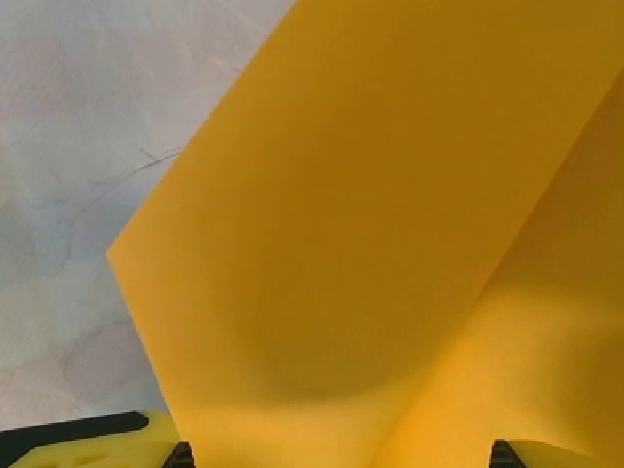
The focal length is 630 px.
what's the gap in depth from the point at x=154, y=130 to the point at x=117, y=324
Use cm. 5.2
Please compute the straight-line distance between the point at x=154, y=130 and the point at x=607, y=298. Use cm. 11.3
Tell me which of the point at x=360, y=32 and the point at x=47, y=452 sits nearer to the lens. point at x=360, y=32
